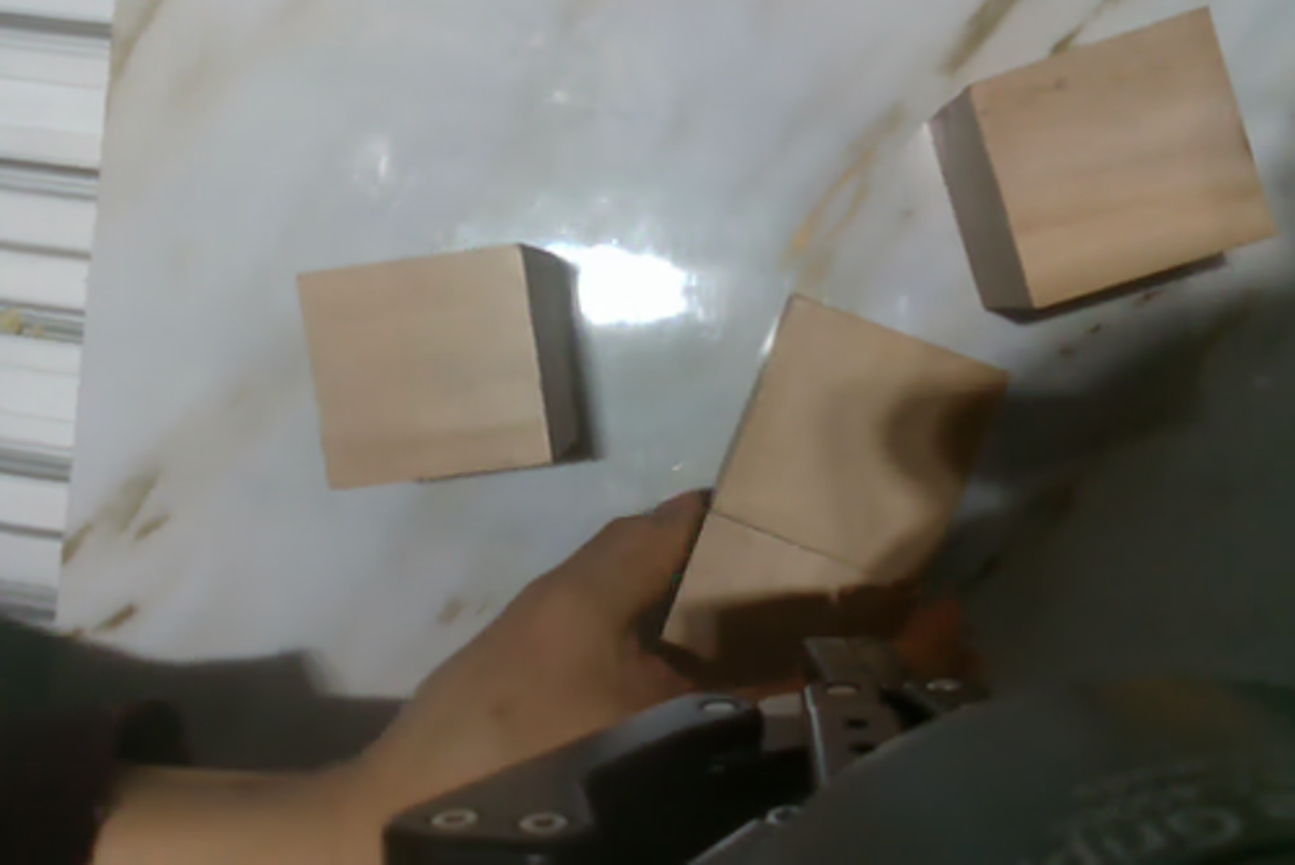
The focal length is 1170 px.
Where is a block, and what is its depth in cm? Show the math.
Position in the image: (1101, 175)
Edge pixels: (1063, 55), (1134, 278)
Span in pixels = √((1134 - 1063)² + (278 - 55)²) = 234 px
Real span ≈ 5.8 cm
Distance = focal length × real span / span in pixels = 1170 × 5.8 / 234 = 29.0 cm
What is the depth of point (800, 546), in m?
0.30
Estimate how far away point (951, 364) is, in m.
0.30
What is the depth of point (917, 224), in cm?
35.3
